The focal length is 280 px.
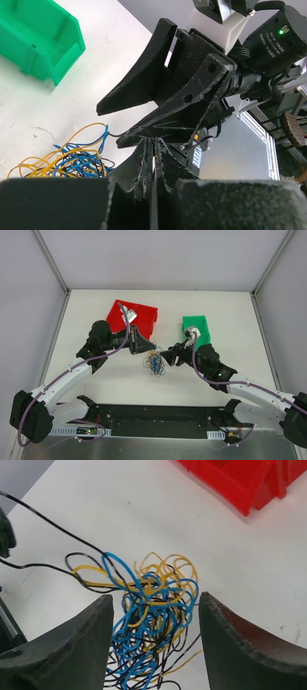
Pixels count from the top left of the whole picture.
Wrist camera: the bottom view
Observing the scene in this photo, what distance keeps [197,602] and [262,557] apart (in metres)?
0.094

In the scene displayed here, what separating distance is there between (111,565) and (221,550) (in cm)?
16.6

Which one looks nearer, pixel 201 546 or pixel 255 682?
pixel 255 682

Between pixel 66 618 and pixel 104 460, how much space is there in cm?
32.3

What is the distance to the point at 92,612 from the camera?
11.5 centimetres

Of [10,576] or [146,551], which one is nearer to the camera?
[146,551]

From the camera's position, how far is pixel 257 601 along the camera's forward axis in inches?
12.18

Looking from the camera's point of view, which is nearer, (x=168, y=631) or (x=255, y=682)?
(x=255, y=682)

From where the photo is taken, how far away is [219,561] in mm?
349

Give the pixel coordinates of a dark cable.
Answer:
(67,532)

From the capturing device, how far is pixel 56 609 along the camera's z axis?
1.446 ft

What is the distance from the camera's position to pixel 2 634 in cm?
46.3

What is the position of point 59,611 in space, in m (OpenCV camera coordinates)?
(-0.144, 0.056, 0.436)

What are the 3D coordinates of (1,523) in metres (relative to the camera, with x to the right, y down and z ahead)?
(-0.064, -0.022, 0.117)

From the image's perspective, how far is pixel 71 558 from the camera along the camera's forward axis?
474 millimetres

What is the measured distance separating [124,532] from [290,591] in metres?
0.255

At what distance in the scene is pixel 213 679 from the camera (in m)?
0.112

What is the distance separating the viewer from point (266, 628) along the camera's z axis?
0.964 feet
